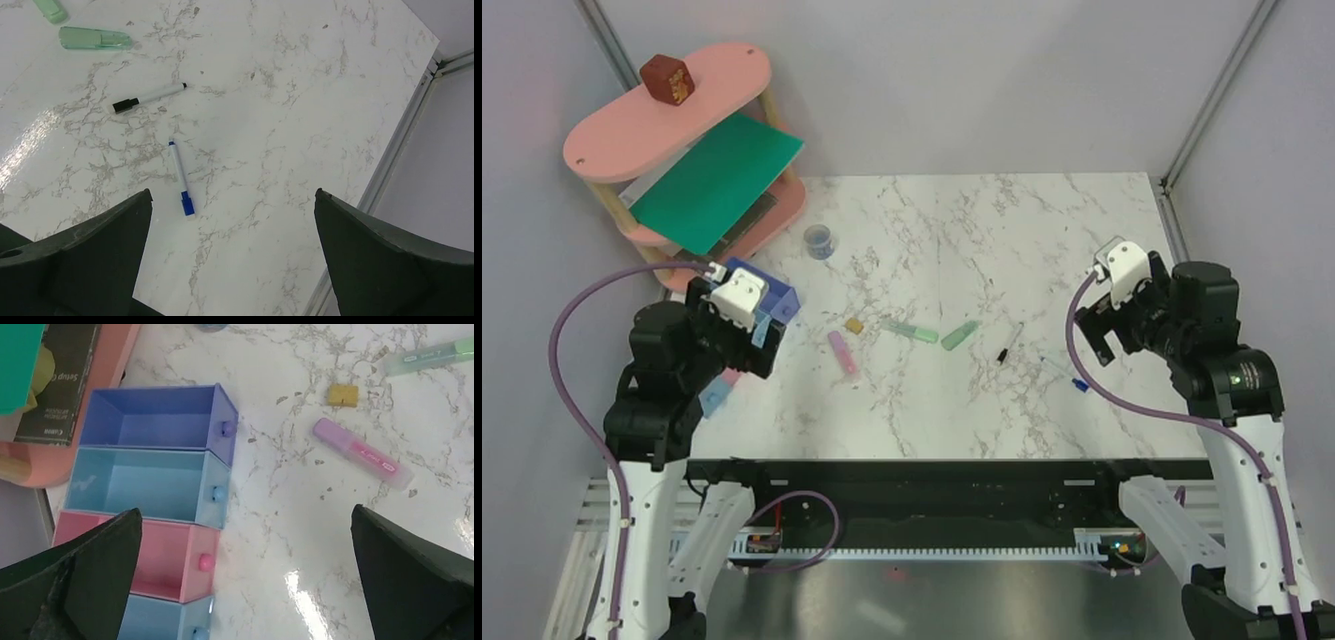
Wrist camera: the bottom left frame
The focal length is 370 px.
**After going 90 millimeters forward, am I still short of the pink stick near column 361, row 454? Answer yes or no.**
Yes.

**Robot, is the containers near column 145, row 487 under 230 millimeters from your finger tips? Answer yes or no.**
No.

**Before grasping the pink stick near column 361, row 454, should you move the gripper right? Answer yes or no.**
Yes.

